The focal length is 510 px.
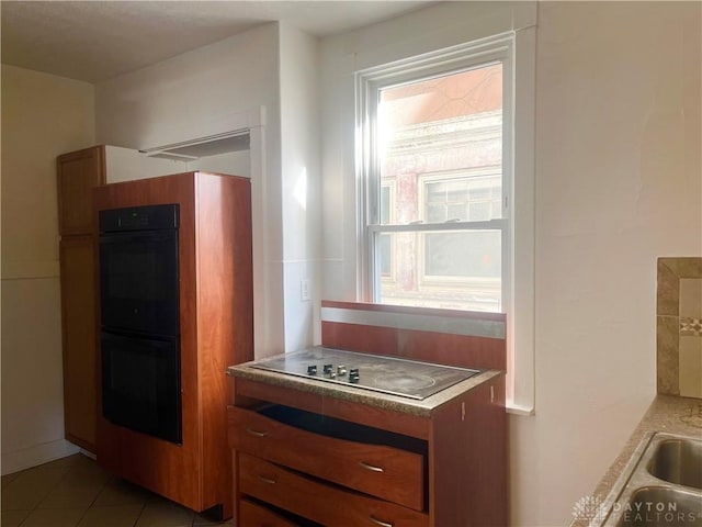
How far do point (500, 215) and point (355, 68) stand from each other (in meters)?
1.04

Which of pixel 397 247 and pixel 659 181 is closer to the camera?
pixel 659 181

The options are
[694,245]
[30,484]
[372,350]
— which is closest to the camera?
[694,245]

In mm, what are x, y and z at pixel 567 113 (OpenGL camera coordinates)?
(823, 569, -1947)

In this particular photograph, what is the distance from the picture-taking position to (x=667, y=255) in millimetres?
1769

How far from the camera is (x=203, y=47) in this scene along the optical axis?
2.80 metres

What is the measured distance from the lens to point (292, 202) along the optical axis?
99.7 inches

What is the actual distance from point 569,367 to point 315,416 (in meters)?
1.10

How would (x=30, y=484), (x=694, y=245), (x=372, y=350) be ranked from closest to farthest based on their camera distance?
(x=694, y=245) → (x=372, y=350) → (x=30, y=484)

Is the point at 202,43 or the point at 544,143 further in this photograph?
the point at 202,43

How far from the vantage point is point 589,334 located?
75.9 inches

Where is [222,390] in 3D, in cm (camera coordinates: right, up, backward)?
(-63, -62, -249)

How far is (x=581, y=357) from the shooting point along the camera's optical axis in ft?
6.40

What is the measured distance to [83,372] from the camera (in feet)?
10.4

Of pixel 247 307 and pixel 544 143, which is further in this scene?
pixel 247 307

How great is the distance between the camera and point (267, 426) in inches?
81.3

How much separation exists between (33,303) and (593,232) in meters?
3.20

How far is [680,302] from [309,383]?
1335 millimetres

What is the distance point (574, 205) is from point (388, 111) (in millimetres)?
1047

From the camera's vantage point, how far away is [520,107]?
2049mm

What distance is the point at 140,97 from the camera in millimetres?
3170

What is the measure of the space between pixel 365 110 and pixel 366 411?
4.92 ft

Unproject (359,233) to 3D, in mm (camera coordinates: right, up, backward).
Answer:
(41, 151, -2566)
